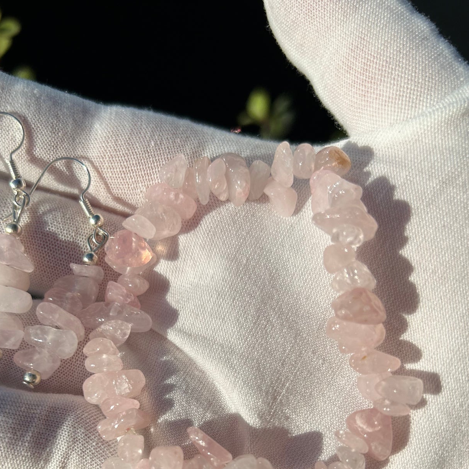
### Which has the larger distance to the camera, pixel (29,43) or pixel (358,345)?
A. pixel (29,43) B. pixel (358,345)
A. pixel (29,43)

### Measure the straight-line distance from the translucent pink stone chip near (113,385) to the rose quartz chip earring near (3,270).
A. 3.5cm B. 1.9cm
A. 3.5cm

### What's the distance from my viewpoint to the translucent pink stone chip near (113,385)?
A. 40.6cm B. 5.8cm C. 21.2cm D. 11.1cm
C. 21.2cm

